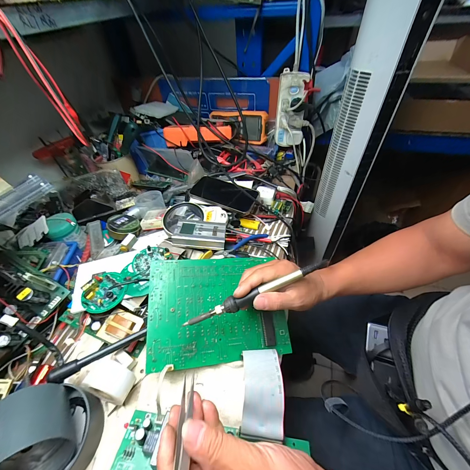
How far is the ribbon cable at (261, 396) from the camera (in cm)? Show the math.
Edge pixels: (263, 349), (261, 440)
True size parallel to the image plane ≈ 11.9 cm
Size in the image = √((263 - 261)² + (440 - 349)²) = 91 px
Focal length ≈ 230 px
Depth = focal length · true size / size in the image = 230 · 11.9 / 91 = 30.1 cm
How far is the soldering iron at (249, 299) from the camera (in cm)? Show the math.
Edge pixels: (183, 324), (327, 266)
True size parallel to the image plane ≈ 21.4 cm
Size in the image = √((327 - 183)² + (324 - 266)²) = 155 px
Depth = focal length · true size / size in the image = 230 · 21.4 / 155 = 31.8 cm
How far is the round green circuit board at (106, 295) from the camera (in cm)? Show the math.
Edge pixels: (81, 293), (125, 293)
True size parallel to the image plane ≈ 7.3 cm
Size in the image = 125 - 81 = 44 px
Depth = focal length · true size / size in the image = 230 · 7.3 / 44 = 38.2 cm
